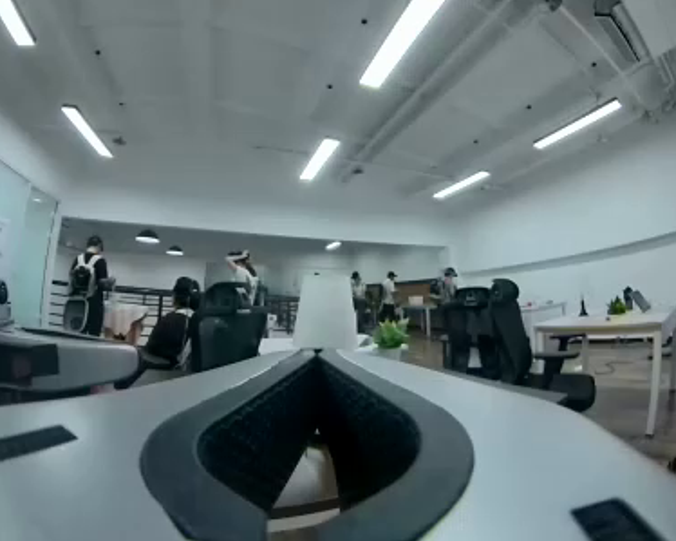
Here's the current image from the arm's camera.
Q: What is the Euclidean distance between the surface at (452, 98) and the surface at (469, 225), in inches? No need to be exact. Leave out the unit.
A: 120
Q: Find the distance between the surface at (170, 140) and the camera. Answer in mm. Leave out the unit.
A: 3539
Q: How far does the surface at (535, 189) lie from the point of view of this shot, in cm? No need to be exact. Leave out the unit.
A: 386
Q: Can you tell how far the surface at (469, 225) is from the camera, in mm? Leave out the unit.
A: 5209
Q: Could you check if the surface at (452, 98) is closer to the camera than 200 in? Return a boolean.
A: true
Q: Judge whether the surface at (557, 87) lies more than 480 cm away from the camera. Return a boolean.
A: false
